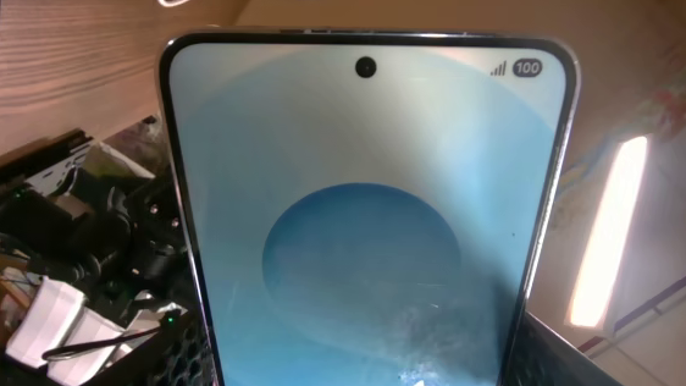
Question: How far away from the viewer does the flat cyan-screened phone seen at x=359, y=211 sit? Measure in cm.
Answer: I'd say 8.0 cm.

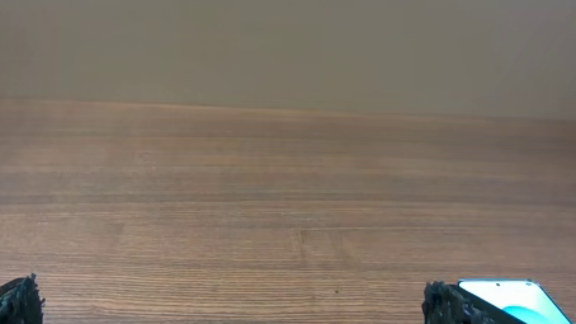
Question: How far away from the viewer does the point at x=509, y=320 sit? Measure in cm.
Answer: I'd say 7.9 cm.

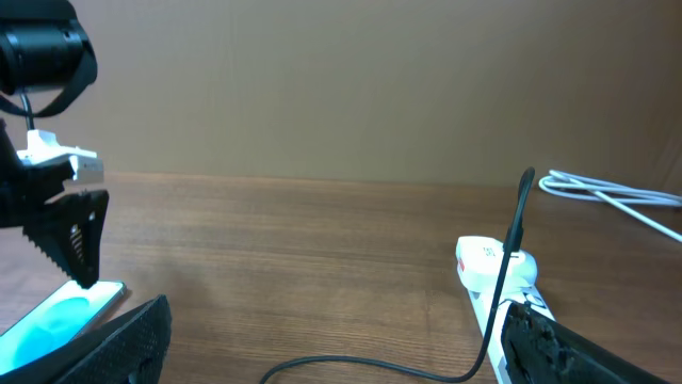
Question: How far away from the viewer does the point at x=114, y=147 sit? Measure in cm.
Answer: I'd say 65.0 cm.

